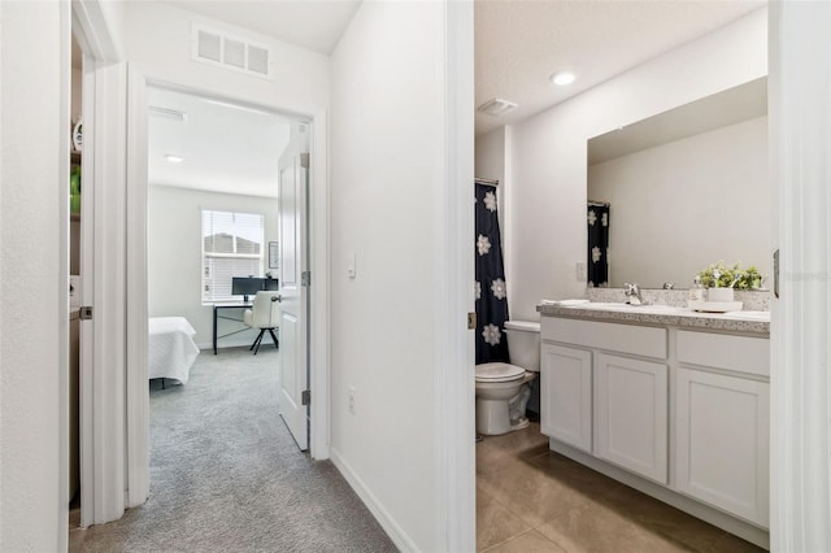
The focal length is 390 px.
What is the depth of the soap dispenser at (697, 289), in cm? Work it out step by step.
Endpoints: (696, 275), (696, 303)
Real size ≈ 13.7 cm
Apparent size = 303 − 275 = 28 px
Depth = focal length × real size / apparent size = 390 × 13.7 / 28 = 190.8 cm
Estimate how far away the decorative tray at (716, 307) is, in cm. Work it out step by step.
Endpoints: (690, 307), (742, 307)
Real size ≈ 24.5 cm
Apparent size = 742 − 690 = 52 px
Depth = focal length × real size / apparent size = 390 × 24.5 / 52 = 183.8 cm
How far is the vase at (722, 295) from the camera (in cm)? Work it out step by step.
Endpoints: (706, 294), (734, 294)
Real size ≈ 12.8 cm
Apparent size = 734 − 706 = 28 px
Depth = focal length × real size / apparent size = 390 × 12.8 / 28 = 178.3 cm
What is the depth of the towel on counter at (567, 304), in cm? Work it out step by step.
Endpoints: (540, 304), (590, 303)
Real size ≈ 31.2 cm
Apparent size = √((590 − 540)² + (304 − 303)²) = 50 px
Depth = focal length × real size / apparent size = 390 × 31.2 / 50 = 243.4 cm
